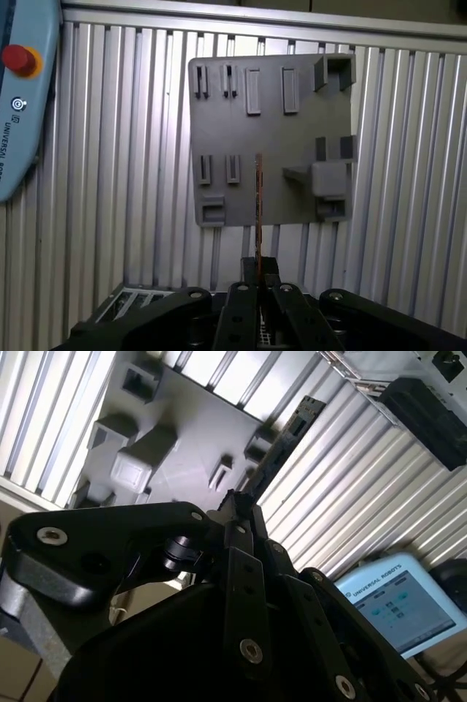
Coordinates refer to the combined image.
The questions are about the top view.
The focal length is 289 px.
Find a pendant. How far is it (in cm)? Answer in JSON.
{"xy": [23, 109], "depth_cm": 33.7}
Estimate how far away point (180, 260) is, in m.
0.384
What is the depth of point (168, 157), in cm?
37.5
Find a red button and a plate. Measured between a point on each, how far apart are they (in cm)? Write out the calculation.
Red button: at (18, 58), depth ≈ 31.4 cm
Plate: at (270, 96), depth ≈ 36.5 cm
Offset across the image ≈ 28.5 cm
Depth offset = 36.5 − 31.4 = 5.1 cm
Total distance = √(offset across the image² + depth offset²) = √(28.5² + 5.1²) = 29.0 cm
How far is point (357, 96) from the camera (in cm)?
37.5
